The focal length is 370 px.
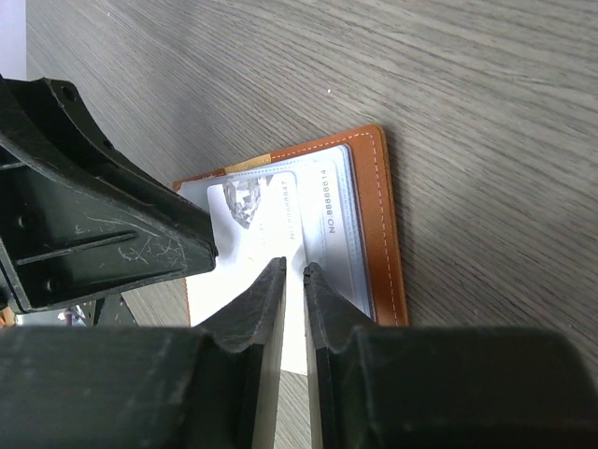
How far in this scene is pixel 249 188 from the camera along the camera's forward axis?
0.540ft

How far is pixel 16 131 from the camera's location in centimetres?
13.9

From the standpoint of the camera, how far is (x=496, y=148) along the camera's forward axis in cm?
10.7

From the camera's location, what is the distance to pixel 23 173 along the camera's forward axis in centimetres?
14.8

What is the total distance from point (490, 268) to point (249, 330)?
7.8cm

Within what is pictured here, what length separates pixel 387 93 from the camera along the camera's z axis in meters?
0.129

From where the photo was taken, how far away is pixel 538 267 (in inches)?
4.04

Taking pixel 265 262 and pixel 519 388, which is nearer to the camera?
pixel 519 388

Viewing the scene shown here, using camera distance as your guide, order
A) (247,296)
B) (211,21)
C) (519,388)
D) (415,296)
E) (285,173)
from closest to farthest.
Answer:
(519,388) < (247,296) < (415,296) < (285,173) < (211,21)

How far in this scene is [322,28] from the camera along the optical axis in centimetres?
14.5

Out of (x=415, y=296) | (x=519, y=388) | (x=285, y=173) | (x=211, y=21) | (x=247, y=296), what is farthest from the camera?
(x=211, y=21)

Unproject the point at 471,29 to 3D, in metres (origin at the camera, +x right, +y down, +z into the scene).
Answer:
(0.051, -0.058, 0.108)

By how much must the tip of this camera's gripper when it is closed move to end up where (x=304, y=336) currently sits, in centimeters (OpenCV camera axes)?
(0.4, 3.2, 1.3)

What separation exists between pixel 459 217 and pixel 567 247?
1.17 inches

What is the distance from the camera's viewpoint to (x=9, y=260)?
14.4 cm

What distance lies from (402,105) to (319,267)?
6.4 cm

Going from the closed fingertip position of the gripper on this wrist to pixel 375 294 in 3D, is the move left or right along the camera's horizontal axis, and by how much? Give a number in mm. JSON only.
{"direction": "right", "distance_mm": 30}

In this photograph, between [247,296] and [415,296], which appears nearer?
[247,296]

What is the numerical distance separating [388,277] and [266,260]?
59mm

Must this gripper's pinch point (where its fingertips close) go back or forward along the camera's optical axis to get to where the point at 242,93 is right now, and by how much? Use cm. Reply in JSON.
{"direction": "forward", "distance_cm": 3.4}

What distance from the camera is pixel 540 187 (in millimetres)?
100

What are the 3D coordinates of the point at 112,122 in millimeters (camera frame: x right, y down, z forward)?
(-157, -85, 303)

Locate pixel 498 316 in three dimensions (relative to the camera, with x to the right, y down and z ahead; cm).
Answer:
(6.1, 2.8, 11.2)

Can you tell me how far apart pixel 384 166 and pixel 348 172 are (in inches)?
0.54

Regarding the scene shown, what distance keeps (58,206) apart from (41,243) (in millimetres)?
19

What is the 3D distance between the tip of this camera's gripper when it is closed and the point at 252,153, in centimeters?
6.6

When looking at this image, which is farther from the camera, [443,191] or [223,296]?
[223,296]
